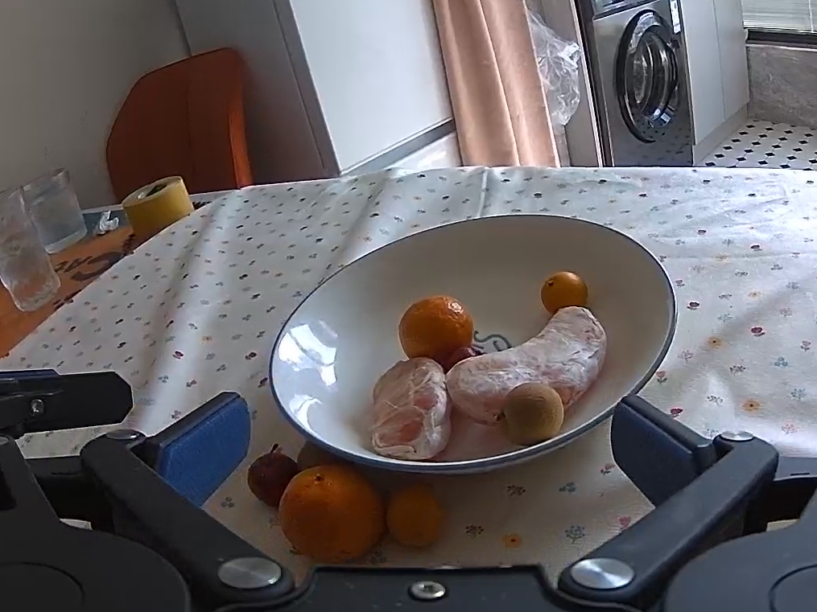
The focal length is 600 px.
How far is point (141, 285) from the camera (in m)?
0.516
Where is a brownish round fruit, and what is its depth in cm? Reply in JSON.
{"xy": [532, 416], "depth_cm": 22.1}
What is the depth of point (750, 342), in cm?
27.2
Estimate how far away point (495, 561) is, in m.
0.208
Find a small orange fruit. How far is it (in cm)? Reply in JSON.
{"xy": [331, 511], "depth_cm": 21.2}
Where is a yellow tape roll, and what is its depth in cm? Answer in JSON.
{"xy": [157, 206], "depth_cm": 62.7}
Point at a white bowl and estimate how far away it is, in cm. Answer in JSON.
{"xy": [336, 343], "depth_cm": 33.5}
